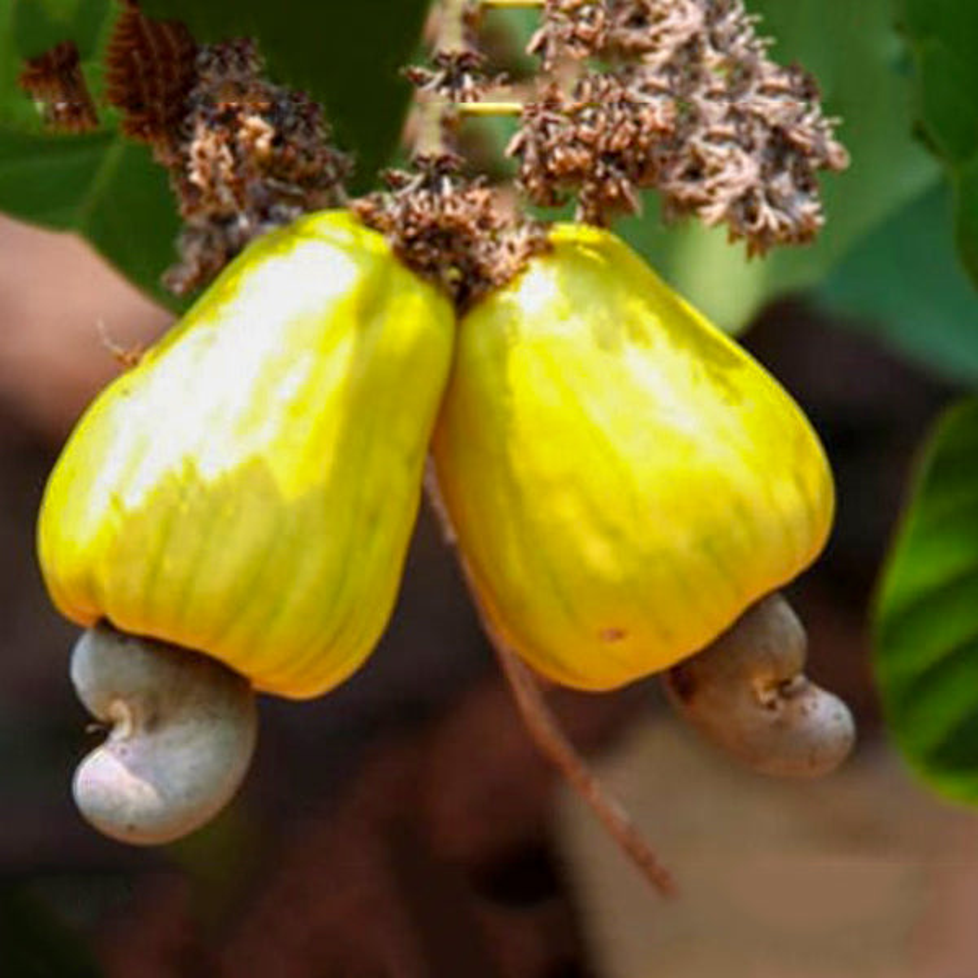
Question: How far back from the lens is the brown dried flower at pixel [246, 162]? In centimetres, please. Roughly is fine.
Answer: Approximately 65 centimetres

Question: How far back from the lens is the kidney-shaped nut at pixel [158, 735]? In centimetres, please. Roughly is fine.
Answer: Approximately 63 centimetres

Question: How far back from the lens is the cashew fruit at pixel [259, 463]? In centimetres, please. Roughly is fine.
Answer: Approximately 63 centimetres

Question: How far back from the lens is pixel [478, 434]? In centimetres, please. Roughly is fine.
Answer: Approximately 65 centimetres

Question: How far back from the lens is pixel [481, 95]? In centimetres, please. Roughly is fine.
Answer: Approximately 66 centimetres

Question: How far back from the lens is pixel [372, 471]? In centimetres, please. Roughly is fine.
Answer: Approximately 64 centimetres

